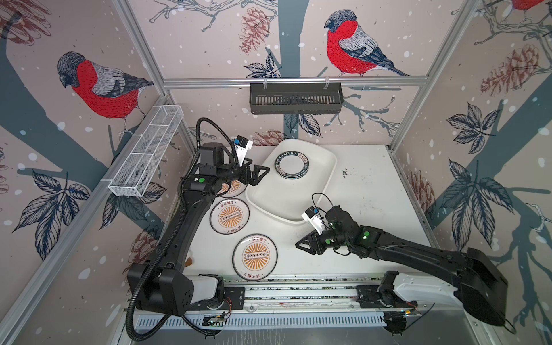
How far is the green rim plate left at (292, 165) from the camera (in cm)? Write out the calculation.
Physical span: about 18.6 cm
Edges: (274, 165), (309, 165)
Span in the image = 309 - 274 = 35 px
Focal length: about 210 px
Depth = focal length * physical span / span in the image = 210 * 18.6 / 35 = 111.6 cm
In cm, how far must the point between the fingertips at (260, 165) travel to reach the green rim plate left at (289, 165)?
38.5
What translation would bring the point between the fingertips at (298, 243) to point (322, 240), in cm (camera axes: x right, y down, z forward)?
7.0, -3.9, -7.5
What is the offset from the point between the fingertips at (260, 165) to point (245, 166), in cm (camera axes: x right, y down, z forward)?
-3.5, 0.5, -10.5
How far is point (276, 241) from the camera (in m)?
0.886
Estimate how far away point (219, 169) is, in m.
0.624
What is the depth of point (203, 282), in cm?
57.4
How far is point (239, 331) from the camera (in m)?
0.685
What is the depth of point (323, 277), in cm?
81.5
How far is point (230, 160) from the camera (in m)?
0.708
